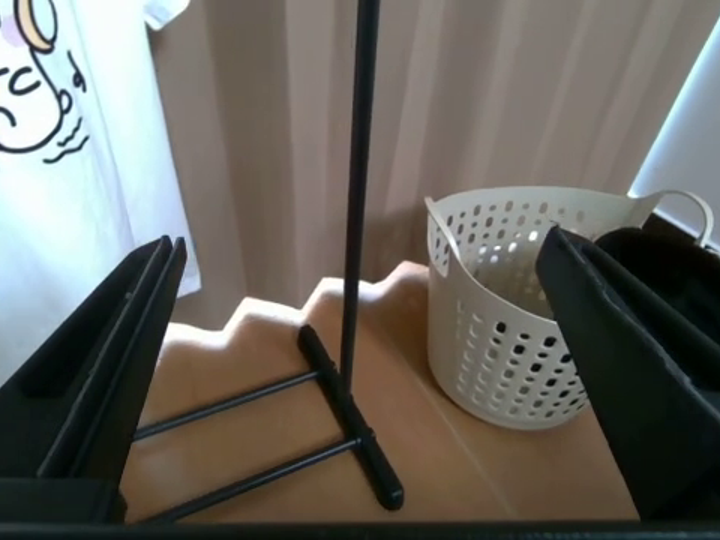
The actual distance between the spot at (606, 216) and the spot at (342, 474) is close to 0.690 metres.
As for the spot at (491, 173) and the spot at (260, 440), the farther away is the spot at (491, 173).
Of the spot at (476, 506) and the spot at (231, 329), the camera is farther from the spot at (231, 329).
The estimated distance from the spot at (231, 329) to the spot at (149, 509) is 0.404 metres.
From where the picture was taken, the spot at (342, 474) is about 0.853 metres away.
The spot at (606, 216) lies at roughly 0.980 metres from the camera.
